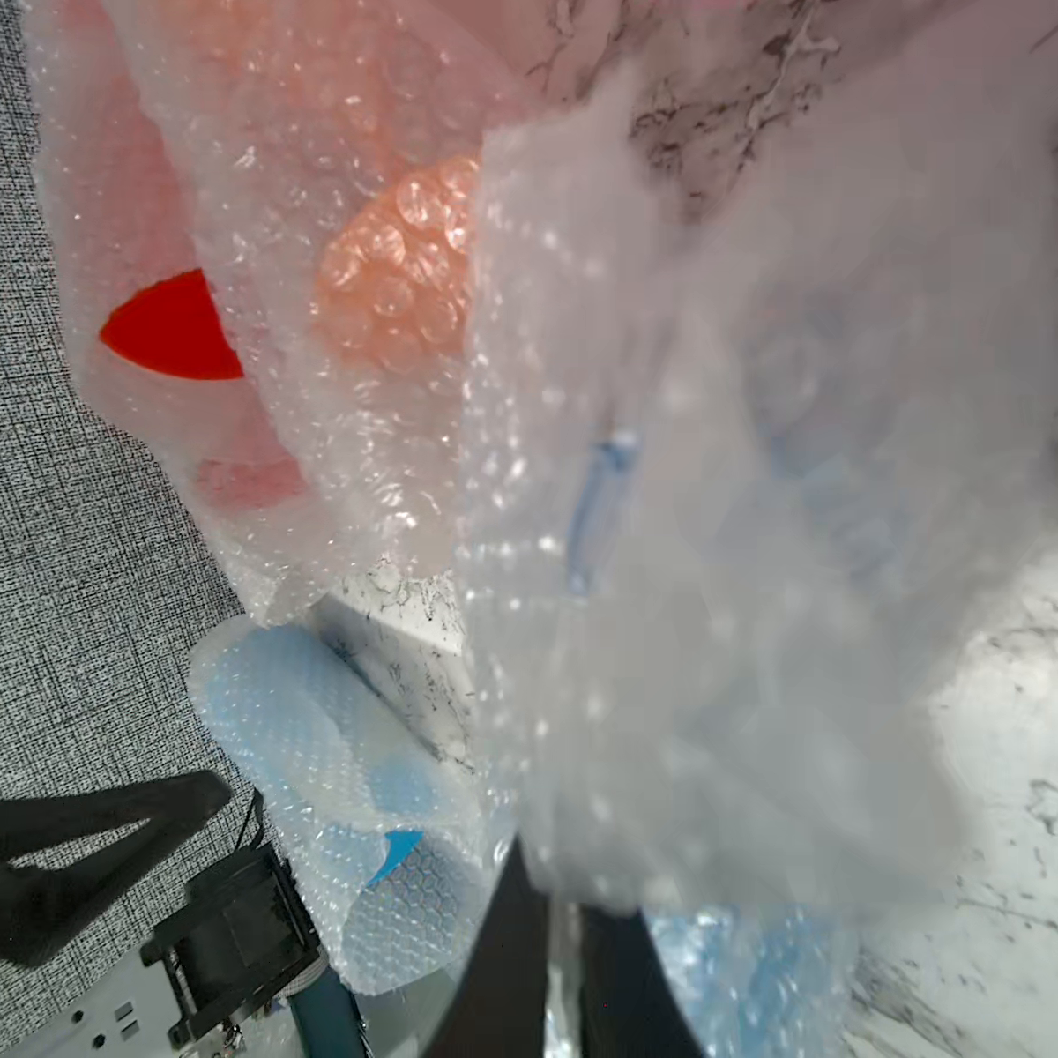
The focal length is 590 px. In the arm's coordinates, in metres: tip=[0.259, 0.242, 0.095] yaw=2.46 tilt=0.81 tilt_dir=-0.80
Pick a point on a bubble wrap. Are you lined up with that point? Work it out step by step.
Bubble wrap: at (355, 787)
Where the gripper would land, going straight down: (814, 634)
Offset right in the picture ≈ -0.187 m
Offset up in the picture ≈ -0.148 m
Picture right, in the arm's axes = (cos(yaw), sin(yaw)) = (cos(2.46), sin(2.46)) = (-0.777, 0.630)
Picture up, in the arm's axes = (-sin(yaw), cos(yaw)) = (-0.630, -0.777)
Move = offset right · picture right + offset up · picture up = -0.187 · (-0.777, 0.630) + (-0.148) · (-0.630, -0.777) = (0.239, -0.003) m
Target = tip + move = (0.259, 0.242) + (0.239, -0.003) = (0.498, 0.239) m
Length of the move = √(0.239² + (-0.003)²) = 0.239 m
Lined up (within 0.02 m)? 0.239 ≥ 0.02, so no
